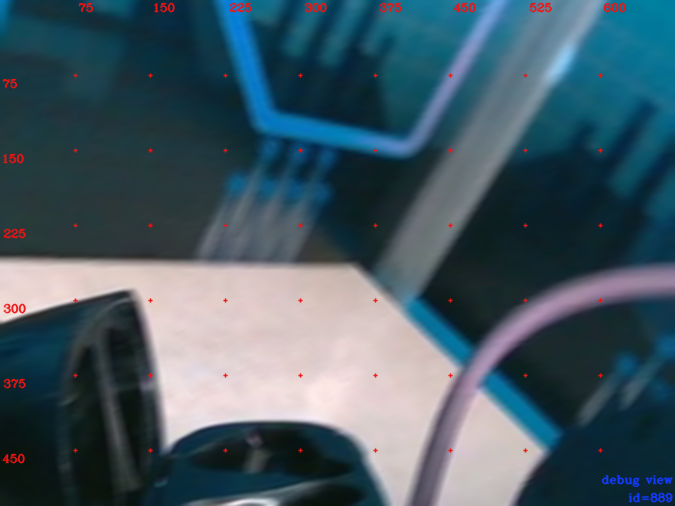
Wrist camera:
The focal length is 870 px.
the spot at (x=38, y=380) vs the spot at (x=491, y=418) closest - the spot at (x=38, y=380)
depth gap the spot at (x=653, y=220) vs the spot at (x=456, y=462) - 11.3 cm
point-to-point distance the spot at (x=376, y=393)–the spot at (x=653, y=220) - 31.1 cm
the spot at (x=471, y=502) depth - 67.9 cm
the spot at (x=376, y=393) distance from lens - 74.7 cm
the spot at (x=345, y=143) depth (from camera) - 82.3 cm
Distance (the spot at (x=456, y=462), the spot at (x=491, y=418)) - 11.0 cm
